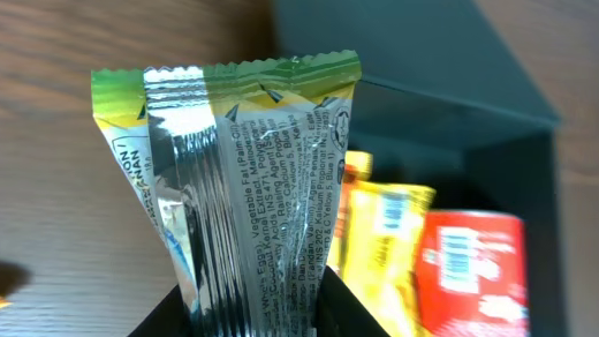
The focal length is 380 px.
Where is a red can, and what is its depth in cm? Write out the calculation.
Location: (470, 269)
Opposite edges: (419, 286), (525, 282)
Span in the image = sqrt((525 - 419)^2 + (286 - 282)^2) = 106 px
Physical span: about 6.1 cm
Depth = focal length * physical span / span in the image = 380 * 6.1 / 106 = 21.9 cm
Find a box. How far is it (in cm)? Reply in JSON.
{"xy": [455, 120], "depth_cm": 24.3}
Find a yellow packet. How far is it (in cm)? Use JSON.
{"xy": [388, 206], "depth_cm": 24.1}
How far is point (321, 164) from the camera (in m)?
0.084
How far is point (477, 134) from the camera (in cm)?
26.5
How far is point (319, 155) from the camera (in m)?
0.084
